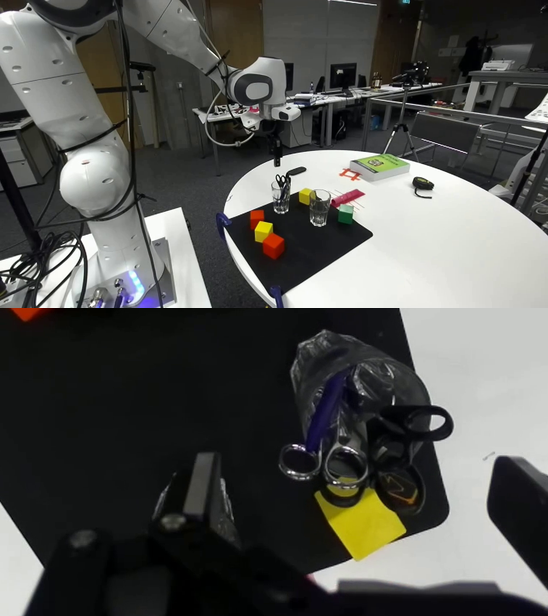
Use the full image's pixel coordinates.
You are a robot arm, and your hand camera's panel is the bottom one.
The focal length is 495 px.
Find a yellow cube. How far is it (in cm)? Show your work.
Location: (368, 528)
Endpoints: (333, 531), (379, 500)
Size in pixels = √((379 − 333)² + (531 − 500)²) = 55 px
Actual size ≈ 4.5 cm
Depth = focal length × actual size / size in pixels = 495 × 4.5 / 55 = 40.5 cm
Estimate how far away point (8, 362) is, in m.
0.386
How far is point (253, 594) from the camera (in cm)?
8.7
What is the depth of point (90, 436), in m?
0.414
